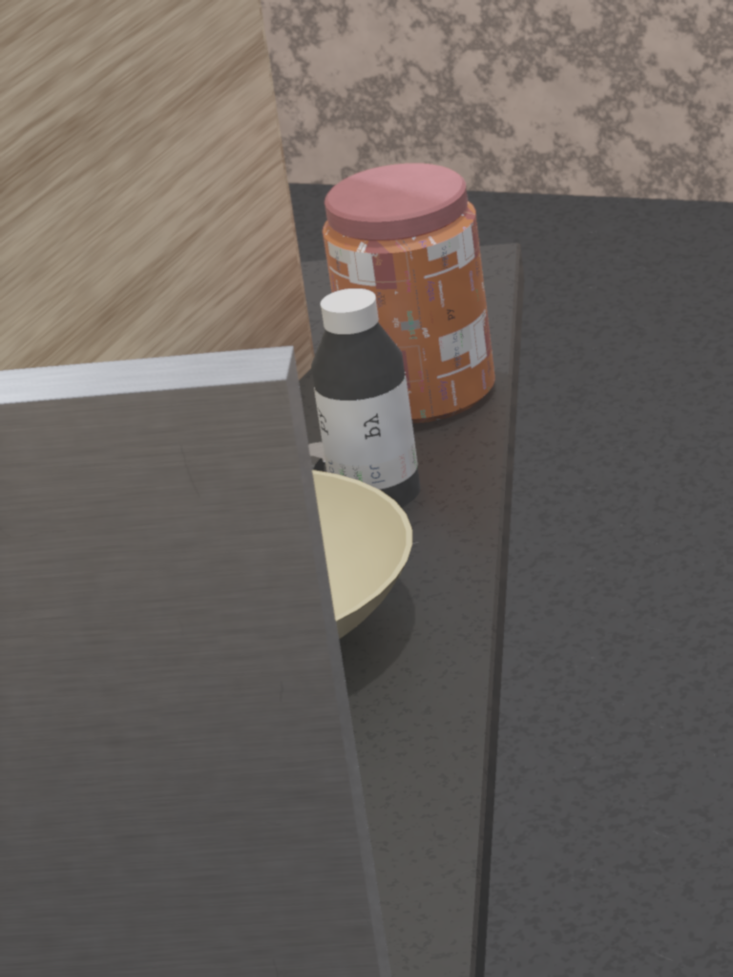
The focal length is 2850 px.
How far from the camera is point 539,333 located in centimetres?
370.5

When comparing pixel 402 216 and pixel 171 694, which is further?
pixel 402 216

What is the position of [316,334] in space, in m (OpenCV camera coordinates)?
(-0.032, -0.098, 1.803)

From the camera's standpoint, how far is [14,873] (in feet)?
2.73

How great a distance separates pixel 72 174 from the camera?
149.1 centimetres

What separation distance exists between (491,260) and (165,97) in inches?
14.26

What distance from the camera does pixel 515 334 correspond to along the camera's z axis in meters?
1.78

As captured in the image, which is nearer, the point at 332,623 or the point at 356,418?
the point at 332,623

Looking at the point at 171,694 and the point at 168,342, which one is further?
the point at 168,342

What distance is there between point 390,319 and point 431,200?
72 millimetres

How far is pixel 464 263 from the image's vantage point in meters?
1.64

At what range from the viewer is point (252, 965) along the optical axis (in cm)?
84.0

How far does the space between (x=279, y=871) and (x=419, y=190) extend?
0.87 meters

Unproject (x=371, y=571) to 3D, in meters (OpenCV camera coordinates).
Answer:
(0.003, 0.044, 1.493)

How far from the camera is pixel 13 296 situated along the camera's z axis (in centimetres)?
145.3

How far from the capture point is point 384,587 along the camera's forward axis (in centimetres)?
142.6

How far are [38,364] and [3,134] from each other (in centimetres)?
12.5
